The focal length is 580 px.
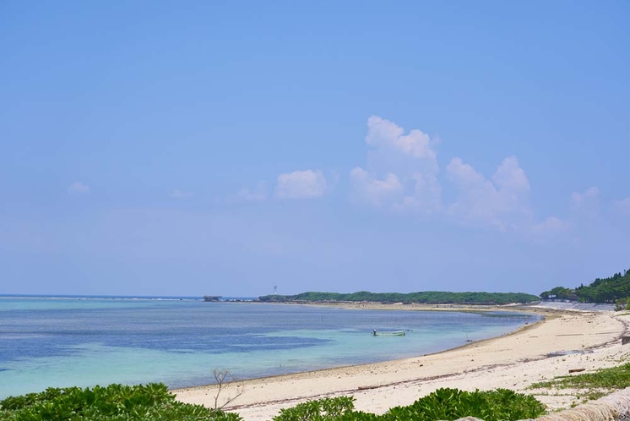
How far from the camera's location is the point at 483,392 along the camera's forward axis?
31.6 ft

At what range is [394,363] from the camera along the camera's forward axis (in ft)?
124

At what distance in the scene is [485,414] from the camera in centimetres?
746

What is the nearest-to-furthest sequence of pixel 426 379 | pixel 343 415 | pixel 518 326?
pixel 343 415 → pixel 426 379 → pixel 518 326

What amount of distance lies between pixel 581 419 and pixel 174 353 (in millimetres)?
42497

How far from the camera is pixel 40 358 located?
41969 millimetres

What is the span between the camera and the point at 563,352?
34906 mm

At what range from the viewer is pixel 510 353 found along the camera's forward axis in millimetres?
39562

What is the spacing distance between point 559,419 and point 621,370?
12.8 metres

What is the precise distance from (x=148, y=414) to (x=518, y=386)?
1352cm

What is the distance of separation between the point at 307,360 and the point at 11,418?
3437 cm

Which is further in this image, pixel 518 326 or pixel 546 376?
pixel 518 326

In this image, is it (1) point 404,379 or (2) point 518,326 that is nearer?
(1) point 404,379

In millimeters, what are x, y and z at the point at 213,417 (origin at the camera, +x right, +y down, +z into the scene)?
(-1311, 2659, 7418)

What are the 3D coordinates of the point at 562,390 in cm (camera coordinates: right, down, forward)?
(633, 462, 1477)

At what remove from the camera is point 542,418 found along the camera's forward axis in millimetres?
6043

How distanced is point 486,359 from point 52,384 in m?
25.7

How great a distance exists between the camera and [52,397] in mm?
8648

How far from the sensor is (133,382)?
31.0m

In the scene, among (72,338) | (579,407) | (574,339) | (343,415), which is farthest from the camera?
(72,338)

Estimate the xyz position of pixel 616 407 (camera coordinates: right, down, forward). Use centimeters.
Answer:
(358, 233, 685)

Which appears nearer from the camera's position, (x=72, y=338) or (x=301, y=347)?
(x=301, y=347)

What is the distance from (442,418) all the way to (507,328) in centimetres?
7420
